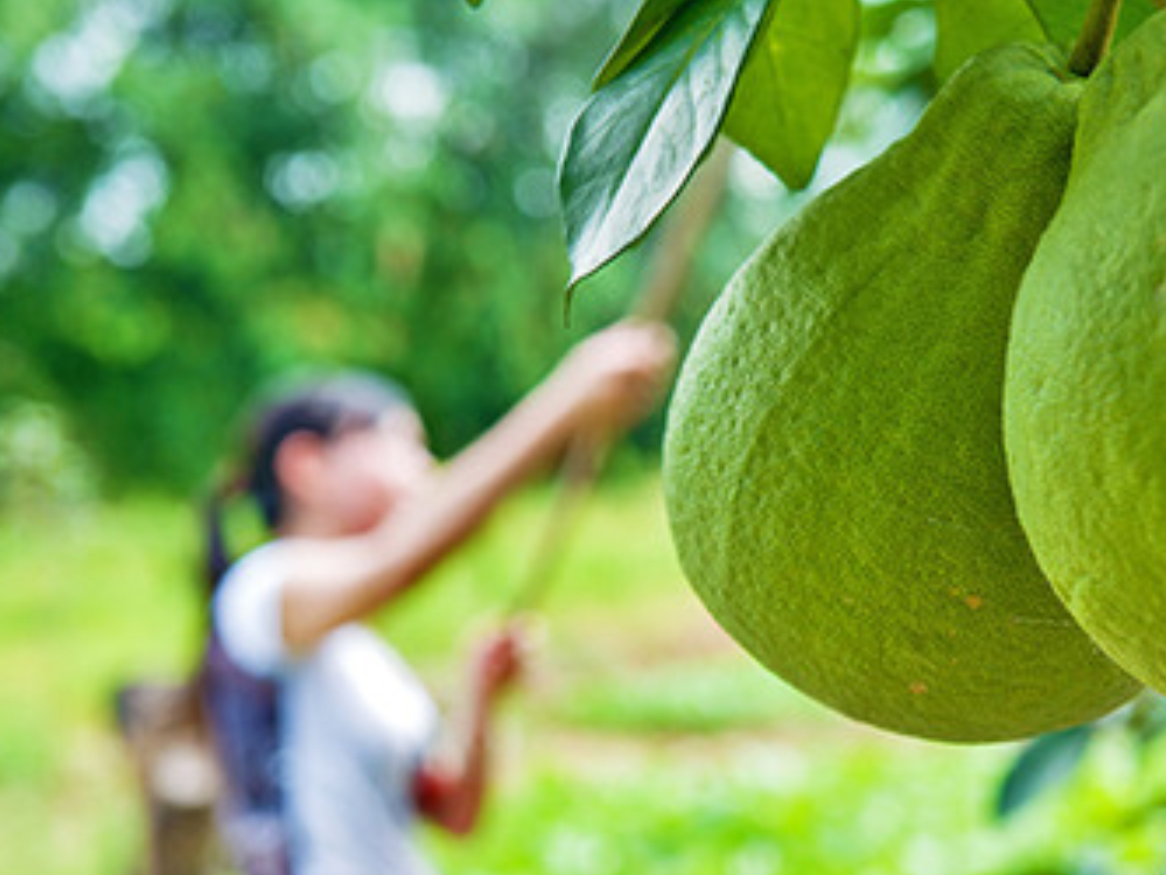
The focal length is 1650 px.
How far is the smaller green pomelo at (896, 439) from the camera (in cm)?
43.4
